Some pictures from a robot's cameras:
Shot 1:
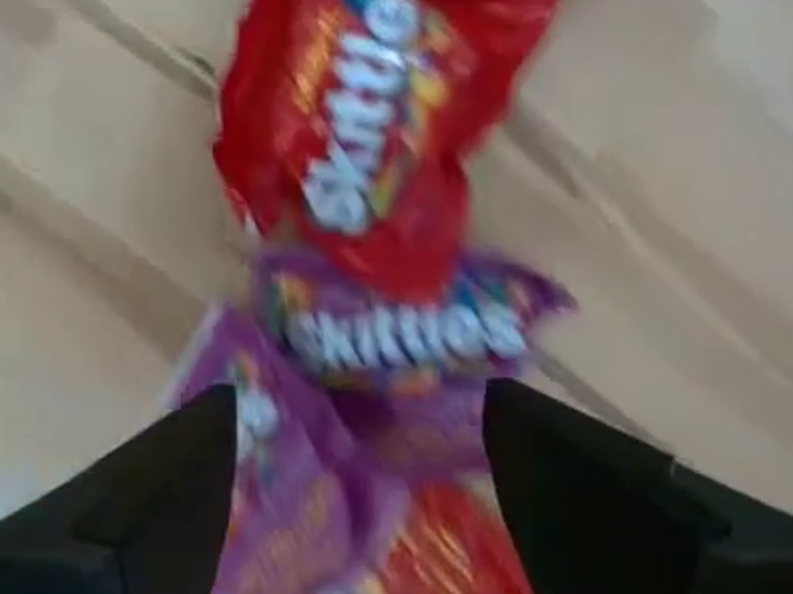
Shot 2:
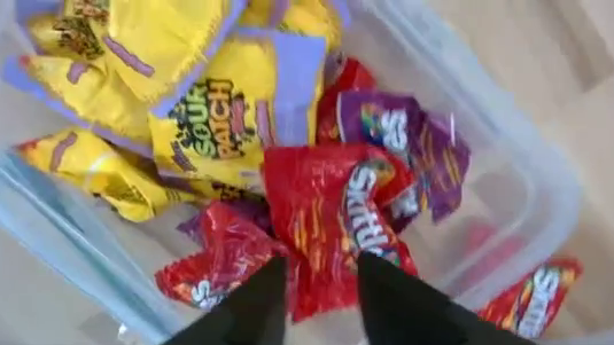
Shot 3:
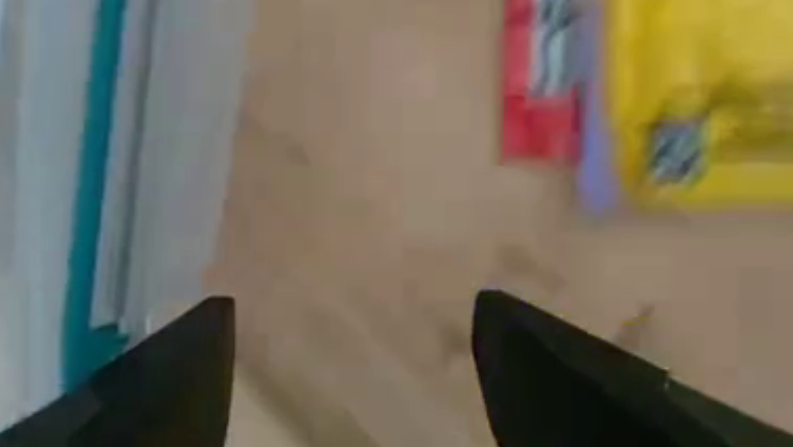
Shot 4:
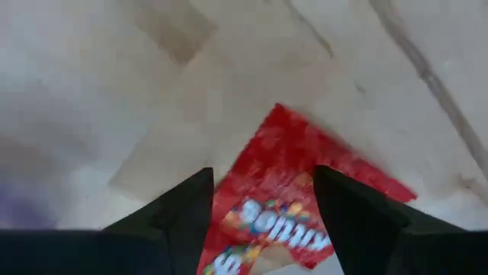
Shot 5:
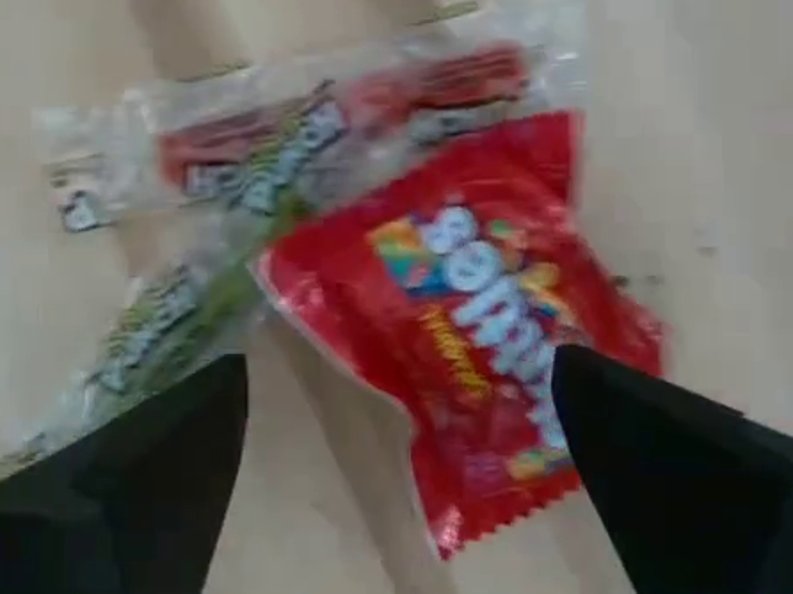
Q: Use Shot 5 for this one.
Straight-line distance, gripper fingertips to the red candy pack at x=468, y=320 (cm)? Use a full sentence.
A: From the fingertips, the distance to the red candy pack at x=468, y=320 comes to 1.7 cm.
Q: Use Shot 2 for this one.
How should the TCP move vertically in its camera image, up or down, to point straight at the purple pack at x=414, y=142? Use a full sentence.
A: Seen from the hand camera, aiming at the purple pack at x=414, y=142 calls for a shift up.
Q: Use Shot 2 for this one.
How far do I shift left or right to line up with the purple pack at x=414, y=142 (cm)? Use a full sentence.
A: The side-to-side move that centers the gripper on the purple pack at x=414, y=142 is 4.1 cm to the right.
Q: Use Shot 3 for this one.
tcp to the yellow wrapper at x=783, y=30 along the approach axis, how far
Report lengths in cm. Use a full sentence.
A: The approach-axis offset between the TCP and the yellow wrapper at x=783, y=30 is 2.8 cm.
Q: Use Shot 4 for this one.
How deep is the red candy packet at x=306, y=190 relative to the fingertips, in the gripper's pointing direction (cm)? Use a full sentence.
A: The forward offset of the red candy packet at x=306, y=190 from the gripper's fingertips along the gripper's axis is 0.6 cm.
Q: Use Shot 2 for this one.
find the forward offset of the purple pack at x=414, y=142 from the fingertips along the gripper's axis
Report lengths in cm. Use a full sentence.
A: The gripper's remaining advance to be level with the purple pack at x=414, y=142 is 6.2 cm.
